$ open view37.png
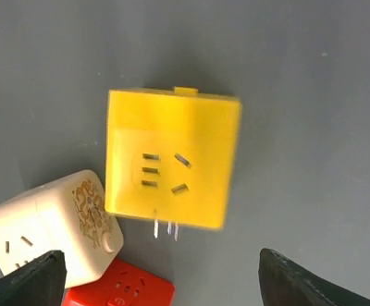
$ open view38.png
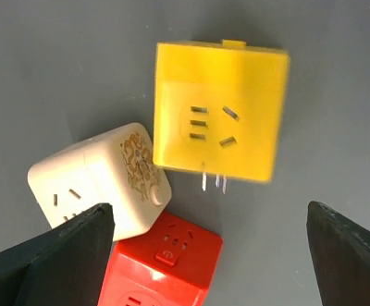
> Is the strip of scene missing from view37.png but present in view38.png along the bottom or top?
bottom
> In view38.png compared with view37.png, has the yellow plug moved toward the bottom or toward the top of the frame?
toward the top
